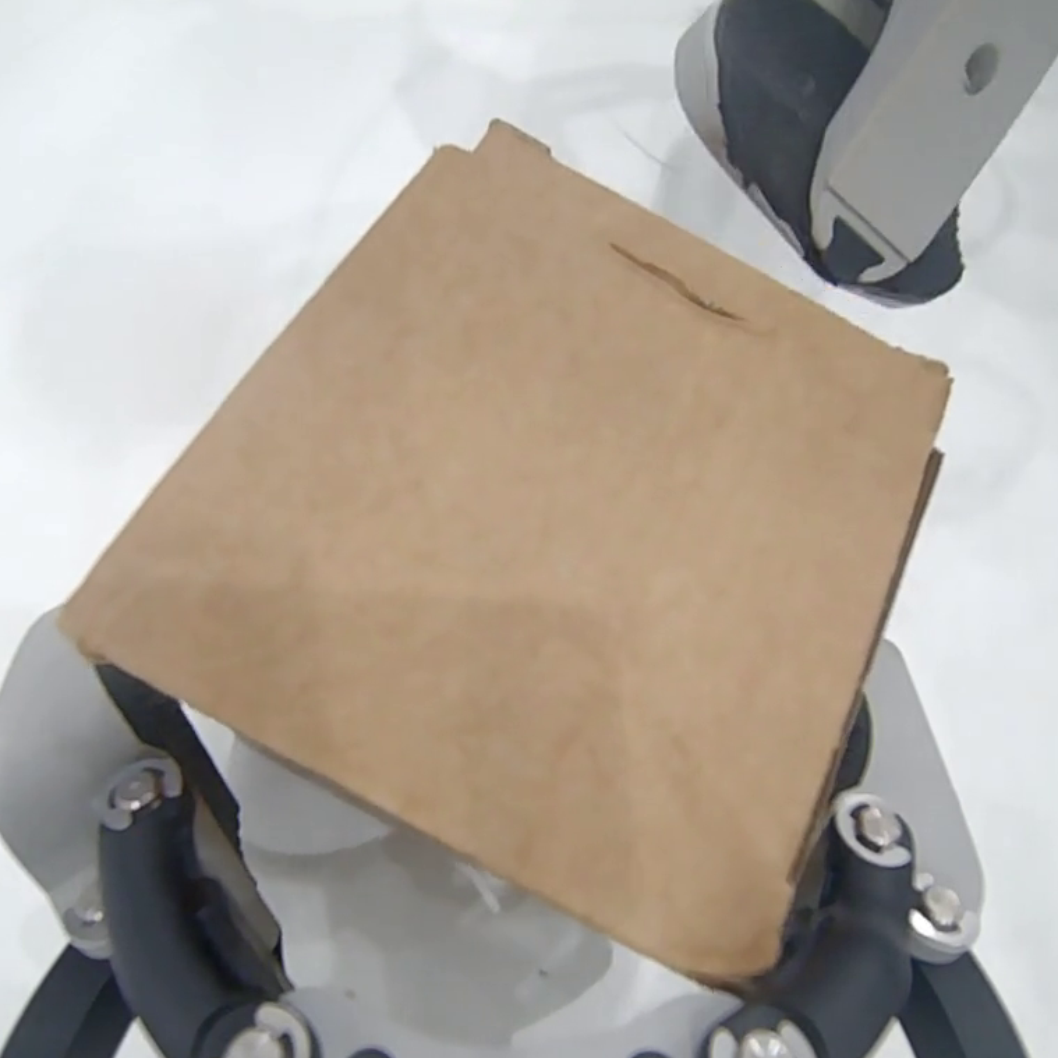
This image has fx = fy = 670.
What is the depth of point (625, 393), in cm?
9.7
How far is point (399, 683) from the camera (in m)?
0.08
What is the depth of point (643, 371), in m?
0.10
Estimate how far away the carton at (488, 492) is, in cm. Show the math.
True span ≈ 9.5 cm
Opposite edges: (254, 366), (860, 693)
Span in pixels = √((860 - 254)² + (693 - 366)²) = 689 px
Depth = focal length · true span / span in pixels = 670 · 9.5 / 689 = 9.2 cm
